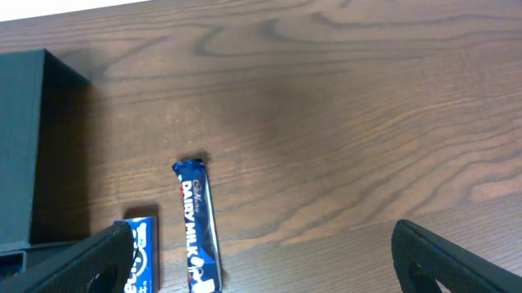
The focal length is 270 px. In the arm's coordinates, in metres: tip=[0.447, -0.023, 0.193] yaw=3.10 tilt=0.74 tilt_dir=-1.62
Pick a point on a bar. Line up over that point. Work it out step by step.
Bar: pixel (198, 228)
Where the gripper would land: (256, 234)
Gap right in the image ≈ -0.057 m
Gap up in the image ≈ 0.005 m
Image right, in the arm's axes = (cos(yaw), sin(yaw)) = (cos(3.10), sin(3.10)) = (-0.999, 0.042)
Image up, in the arm's axes = (-sin(yaw), cos(yaw)) = (-0.042, -0.999)
Move = gap right * image right + gap up * image up = -0.057 * (-0.999, 0.042) + 0.005 * (-0.042, -0.999) = (0.057, -0.007) m
New position = tip + move = (0.447, -0.023) + (0.057, -0.007) = (0.504, -0.030) m
Length of the move = sqrt(0.057^2 + (-0.007)^2) = 0.057 m
Lined up already (within 0.02 m)? 0.057 >= 0.02, so no
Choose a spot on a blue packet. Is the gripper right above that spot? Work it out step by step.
Blue packet: pixel (140, 256)
Where the gripper would land: (256, 234)
Gap right in the image ≈ -0.113 m
Gap up in the image ≈ -0.023 m
Image right, in the arm's axes = (cos(yaw), sin(yaw)) = (cos(3.10), sin(3.10)) = (-0.999, 0.042)
Image up, in the arm's axes = (-sin(yaw), cos(yaw)) = (-0.042, -0.999)
Move = gap right * image right + gap up * image up = -0.113 * (-0.999, 0.042) + (-0.023) * (-0.042, -0.999) = (0.114, 0.018) m
New position = tip + move = (0.447, -0.023) + (0.114, 0.018) = (0.561, -0.005) m
Length of the move = sqrt(0.114^2 + 0.018^2) = 0.115 m
Lined up (within 0.02 m)? 0.115 >= 0.02, so no
